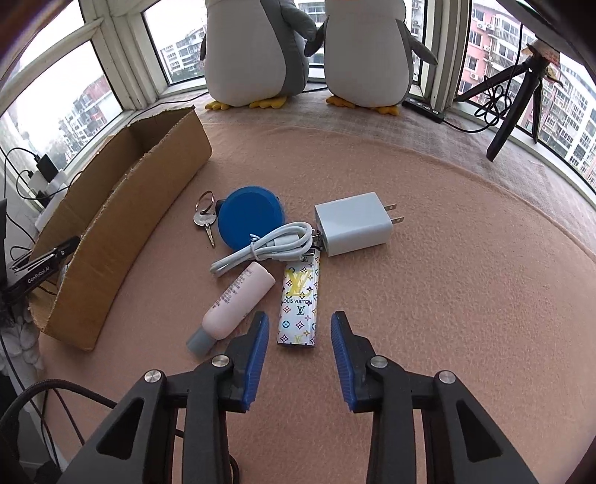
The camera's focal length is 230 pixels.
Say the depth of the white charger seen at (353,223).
14.6cm
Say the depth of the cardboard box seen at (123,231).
15.3cm
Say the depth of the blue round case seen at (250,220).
15.8cm
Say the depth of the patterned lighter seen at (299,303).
13.7cm
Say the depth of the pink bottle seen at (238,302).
13.4cm
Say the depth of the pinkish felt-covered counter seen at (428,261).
15.1cm
